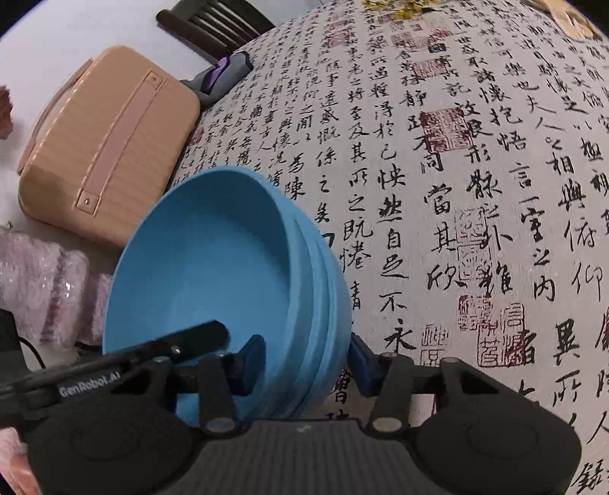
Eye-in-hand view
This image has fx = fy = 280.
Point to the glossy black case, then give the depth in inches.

I can't tell, because I don't see any glossy black case.

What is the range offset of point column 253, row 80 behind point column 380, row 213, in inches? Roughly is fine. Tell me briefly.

Depth difference is 8 inches.

